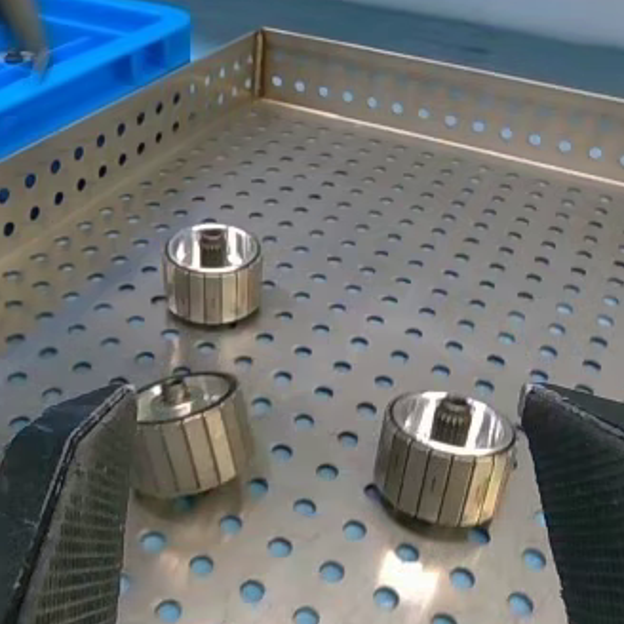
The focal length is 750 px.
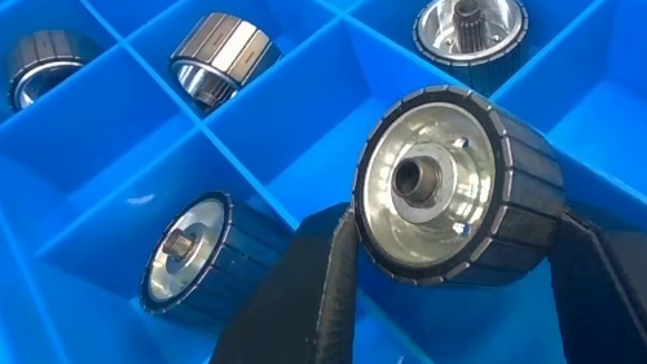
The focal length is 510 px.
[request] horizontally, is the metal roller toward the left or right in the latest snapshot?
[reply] Right.
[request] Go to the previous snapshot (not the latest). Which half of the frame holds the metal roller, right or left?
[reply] Right.
